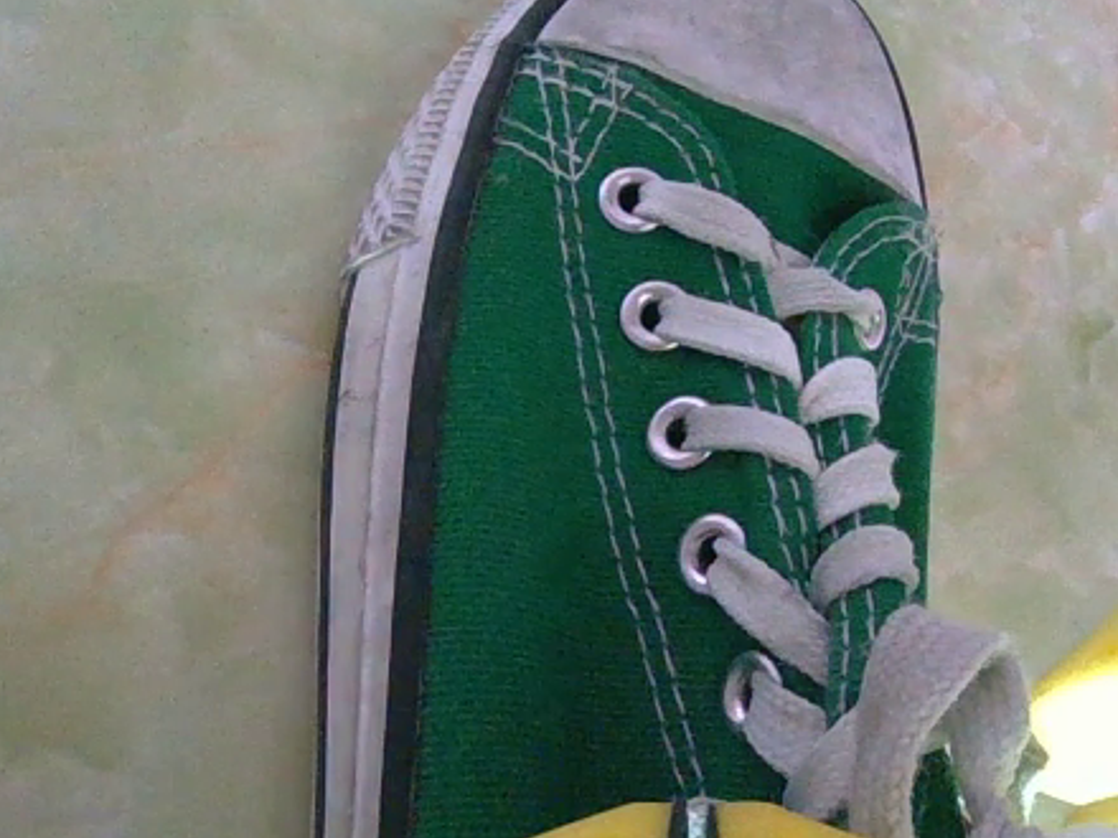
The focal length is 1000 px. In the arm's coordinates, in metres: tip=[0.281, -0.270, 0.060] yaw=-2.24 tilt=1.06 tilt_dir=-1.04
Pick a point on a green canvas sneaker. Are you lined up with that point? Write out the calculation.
Green canvas sneaker: at (560, 529)
Going straight down, the gripper lands at: (615, 806)
Gap right in the image ≈ -0.009 m
Gap up in the image ≈ 0.030 m
Image right, in the arm's axes = (cos(yaw), sin(yaw)) = (cos(-2.24), sin(-2.24)) = (-0.620, -0.784)
Image up, in the arm's axes = (-sin(yaw), cos(yaw)) = (0.784, -0.620)
Move = gap right * image right + gap up * image up = -0.009 * (-0.620, -0.784) + 0.030 * (0.784, -0.620) = (0.029, -0.012) m
Target = tip + move = (0.281, -0.270) + (0.029, -0.012) = (0.310, -0.282) m
Distance to move = sqrt(0.029^2 + (-0.012)^2) = 0.031 m
Lined up (within 0.02 m)? 0.031 >= 0.02, so no
